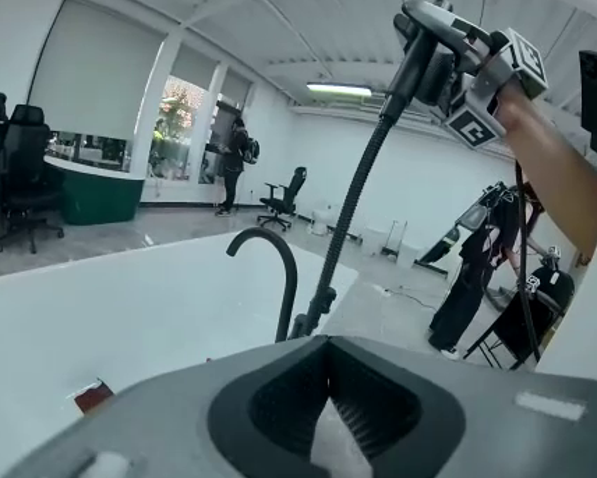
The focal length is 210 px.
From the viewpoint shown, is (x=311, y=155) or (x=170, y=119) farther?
(x=311, y=155)

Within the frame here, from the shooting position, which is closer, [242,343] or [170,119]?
[242,343]

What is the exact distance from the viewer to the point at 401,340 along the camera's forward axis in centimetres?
151.5

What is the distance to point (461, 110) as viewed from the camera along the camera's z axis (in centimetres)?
16.5

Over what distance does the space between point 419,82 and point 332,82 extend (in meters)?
3.513

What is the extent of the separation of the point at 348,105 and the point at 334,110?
0.337 metres

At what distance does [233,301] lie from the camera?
1080mm

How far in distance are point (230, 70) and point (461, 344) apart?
16.574 feet

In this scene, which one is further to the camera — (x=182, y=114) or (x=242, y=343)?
(x=182, y=114)

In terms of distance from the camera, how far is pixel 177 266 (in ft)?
2.725

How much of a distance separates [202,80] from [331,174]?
2946 mm

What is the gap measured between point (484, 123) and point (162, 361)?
1088 millimetres

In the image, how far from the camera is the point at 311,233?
155.31 inches

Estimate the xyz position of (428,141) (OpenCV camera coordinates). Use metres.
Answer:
(2.390, -1.834, 3.259)

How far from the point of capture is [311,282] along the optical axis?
1126mm

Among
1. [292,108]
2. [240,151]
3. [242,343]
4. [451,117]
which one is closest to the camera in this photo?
[451,117]

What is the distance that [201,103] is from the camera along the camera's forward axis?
2.961 meters

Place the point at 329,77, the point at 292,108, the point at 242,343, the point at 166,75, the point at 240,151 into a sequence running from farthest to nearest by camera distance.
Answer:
1. the point at 292,108
2. the point at 240,151
3. the point at 329,77
4. the point at 166,75
5. the point at 242,343

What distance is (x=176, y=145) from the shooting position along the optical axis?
2956mm

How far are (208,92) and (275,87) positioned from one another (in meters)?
1.538

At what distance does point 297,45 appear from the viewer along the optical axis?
2402mm

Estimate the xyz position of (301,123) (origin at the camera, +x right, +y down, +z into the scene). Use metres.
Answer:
(0.041, -2.628, 4.424)

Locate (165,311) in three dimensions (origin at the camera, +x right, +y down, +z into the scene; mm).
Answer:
(-540, 290, 767)
